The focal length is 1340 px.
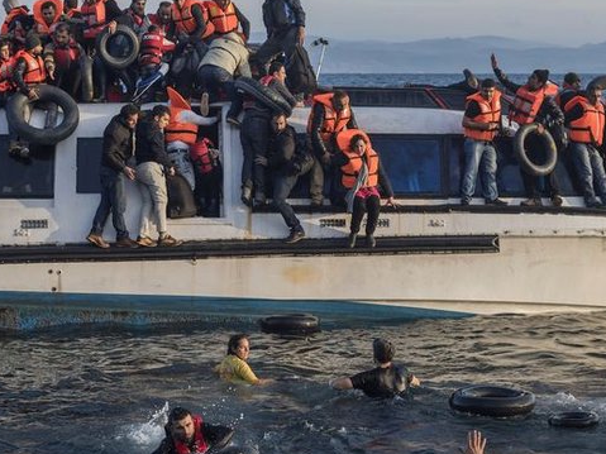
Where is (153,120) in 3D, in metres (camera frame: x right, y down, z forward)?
(-1.86, -1.32, 16.74)

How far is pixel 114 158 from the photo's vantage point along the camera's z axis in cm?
1652

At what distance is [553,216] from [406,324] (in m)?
2.32

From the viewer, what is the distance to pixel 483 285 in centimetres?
1737

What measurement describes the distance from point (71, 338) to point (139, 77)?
3.86 metres

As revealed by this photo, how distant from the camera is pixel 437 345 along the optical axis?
54.5ft

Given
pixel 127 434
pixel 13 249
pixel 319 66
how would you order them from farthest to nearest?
pixel 319 66
pixel 13 249
pixel 127 434

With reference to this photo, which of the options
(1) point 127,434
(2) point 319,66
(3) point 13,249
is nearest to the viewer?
(1) point 127,434

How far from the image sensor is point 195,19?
18.9 metres

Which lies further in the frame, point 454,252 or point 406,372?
point 454,252

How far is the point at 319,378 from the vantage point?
1531 cm

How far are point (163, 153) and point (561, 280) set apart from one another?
17.7 ft

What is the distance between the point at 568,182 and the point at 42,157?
22.6 ft

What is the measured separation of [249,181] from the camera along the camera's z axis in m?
17.0

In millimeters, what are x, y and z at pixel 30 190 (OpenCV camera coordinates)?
(-3447, -465, 16990)

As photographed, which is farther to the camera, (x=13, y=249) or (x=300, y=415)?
(x=13, y=249)

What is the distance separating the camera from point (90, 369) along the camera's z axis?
15596mm

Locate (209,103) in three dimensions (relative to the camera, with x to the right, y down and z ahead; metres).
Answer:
(-1.25, -1.65, 17.87)

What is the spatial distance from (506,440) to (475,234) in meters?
4.37

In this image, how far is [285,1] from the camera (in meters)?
18.9

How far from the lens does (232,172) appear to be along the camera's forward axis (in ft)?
56.7

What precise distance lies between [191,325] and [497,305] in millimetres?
3980
